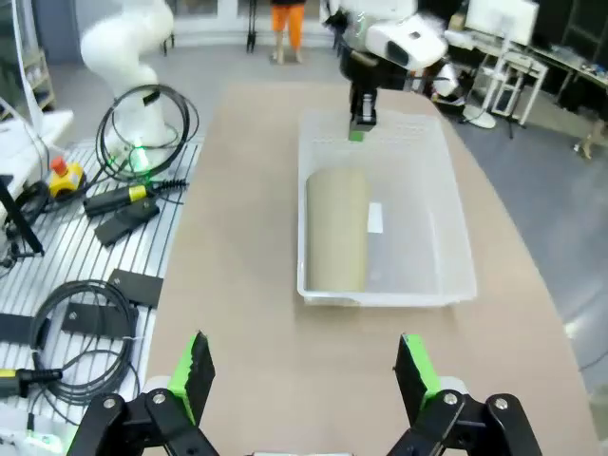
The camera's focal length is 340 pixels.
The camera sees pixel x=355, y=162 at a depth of 56.9 centimeters.
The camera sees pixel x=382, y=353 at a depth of 39.5 centimeters.
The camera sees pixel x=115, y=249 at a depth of 64.3 centimeters.
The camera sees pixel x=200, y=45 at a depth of 350.3 centimeters.
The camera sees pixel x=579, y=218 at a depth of 202.2 centimeters.
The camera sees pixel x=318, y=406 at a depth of 34.8 centimeters.
